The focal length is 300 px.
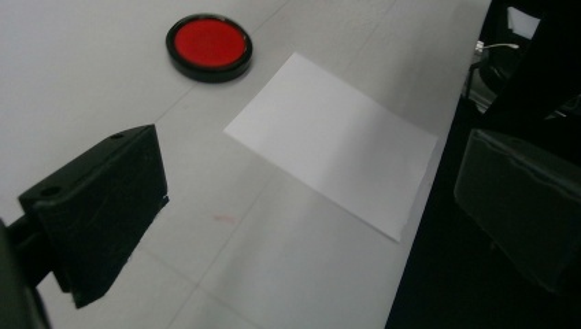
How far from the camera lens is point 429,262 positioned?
0.675 feet

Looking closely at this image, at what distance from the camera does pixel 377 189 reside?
0.222m

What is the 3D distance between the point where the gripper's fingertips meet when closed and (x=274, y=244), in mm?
100

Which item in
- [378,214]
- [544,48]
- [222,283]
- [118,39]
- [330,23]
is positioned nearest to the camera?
[222,283]

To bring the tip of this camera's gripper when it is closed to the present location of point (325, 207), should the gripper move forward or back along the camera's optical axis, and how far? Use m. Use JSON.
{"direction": "forward", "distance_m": 0.100}

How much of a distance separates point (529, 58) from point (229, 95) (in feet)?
1.291

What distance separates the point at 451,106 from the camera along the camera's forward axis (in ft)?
0.927

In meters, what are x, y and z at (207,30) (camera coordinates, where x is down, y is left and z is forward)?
(-0.112, 0.070, 0.249)

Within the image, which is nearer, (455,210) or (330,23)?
(455,210)

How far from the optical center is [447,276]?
204mm

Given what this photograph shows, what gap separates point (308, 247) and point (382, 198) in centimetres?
6.9

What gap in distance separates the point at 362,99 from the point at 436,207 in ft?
0.357

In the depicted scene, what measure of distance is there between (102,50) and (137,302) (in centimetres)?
19.3

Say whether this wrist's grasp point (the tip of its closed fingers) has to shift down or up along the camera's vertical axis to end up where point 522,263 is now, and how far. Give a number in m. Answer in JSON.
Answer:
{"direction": "down", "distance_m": 0.027}

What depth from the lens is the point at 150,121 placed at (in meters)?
0.212

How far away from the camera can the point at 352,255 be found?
0.195 meters

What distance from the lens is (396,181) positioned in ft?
0.752

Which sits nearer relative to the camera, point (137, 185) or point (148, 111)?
point (137, 185)

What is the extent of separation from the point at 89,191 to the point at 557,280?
0.311 ft

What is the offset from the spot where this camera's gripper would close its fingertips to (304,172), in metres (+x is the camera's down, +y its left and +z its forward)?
(0.010, -0.006, 0.110)

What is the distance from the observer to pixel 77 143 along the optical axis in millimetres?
194

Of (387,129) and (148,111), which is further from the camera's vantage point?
(387,129)

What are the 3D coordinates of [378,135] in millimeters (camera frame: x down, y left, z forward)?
(-25, -73, 248)

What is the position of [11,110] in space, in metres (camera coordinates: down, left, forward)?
(-0.036, 0.185, 0.196)

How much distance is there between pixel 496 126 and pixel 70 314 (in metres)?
0.383

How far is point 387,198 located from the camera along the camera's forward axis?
221 mm

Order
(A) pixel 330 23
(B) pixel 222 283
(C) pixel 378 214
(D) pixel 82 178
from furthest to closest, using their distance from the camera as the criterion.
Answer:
(A) pixel 330 23 → (C) pixel 378 214 → (B) pixel 222 283 → (D) pixel 82 178
